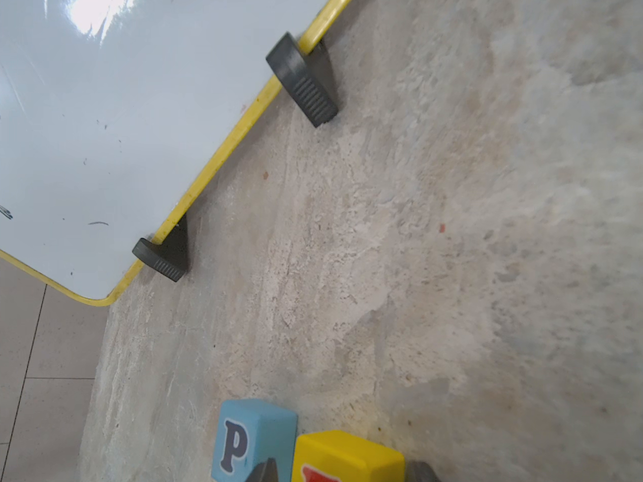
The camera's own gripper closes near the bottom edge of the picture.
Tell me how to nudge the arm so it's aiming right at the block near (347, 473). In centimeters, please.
Right by 0.1 centimeters and up by 0.7 centimeters.
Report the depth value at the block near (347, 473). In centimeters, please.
8.9 centimeters.
